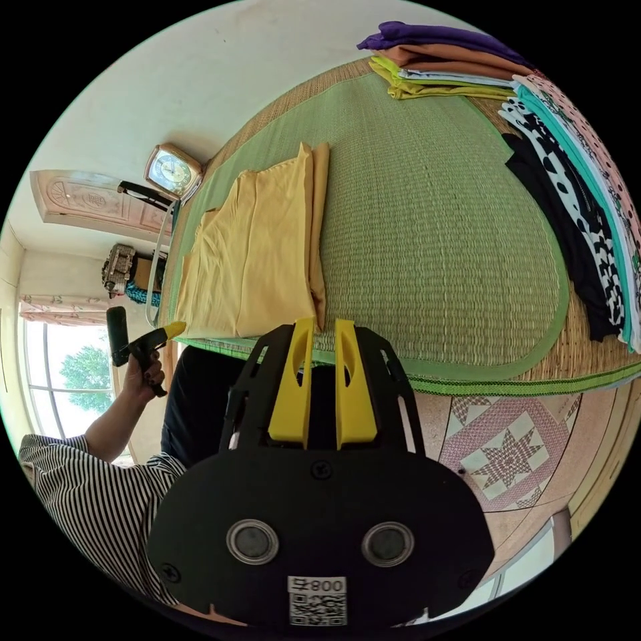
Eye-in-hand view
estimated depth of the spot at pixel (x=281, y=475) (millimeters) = 43
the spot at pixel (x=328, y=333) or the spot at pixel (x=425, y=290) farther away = spot at pixel (x=328, y=333)
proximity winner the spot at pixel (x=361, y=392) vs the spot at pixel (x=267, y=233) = spot at pixel (x=361, y=392)
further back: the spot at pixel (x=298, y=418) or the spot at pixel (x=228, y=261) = spot at pixel (x=228, y=261)
